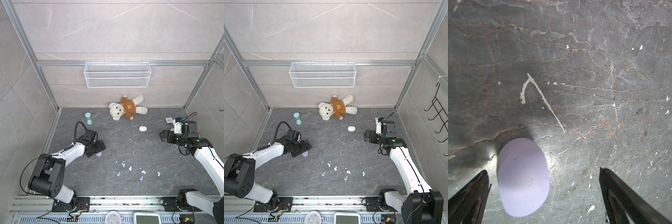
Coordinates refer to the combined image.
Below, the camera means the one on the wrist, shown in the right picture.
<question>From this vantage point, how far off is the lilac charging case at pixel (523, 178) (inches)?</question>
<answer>Estimated at 3.6 in.</answer>
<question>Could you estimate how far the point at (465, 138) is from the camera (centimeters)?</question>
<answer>Maybe 9.2 cm.</answer>
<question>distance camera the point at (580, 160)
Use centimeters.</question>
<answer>About 16.0 cm from the camera.</answer>
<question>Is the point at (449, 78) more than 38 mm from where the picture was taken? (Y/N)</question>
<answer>Y</answer>
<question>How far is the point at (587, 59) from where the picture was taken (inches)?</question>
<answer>Around 5.3 in.</answer>
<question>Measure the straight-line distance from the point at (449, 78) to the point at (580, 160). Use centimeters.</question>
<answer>approx 15.2 cm</answer>
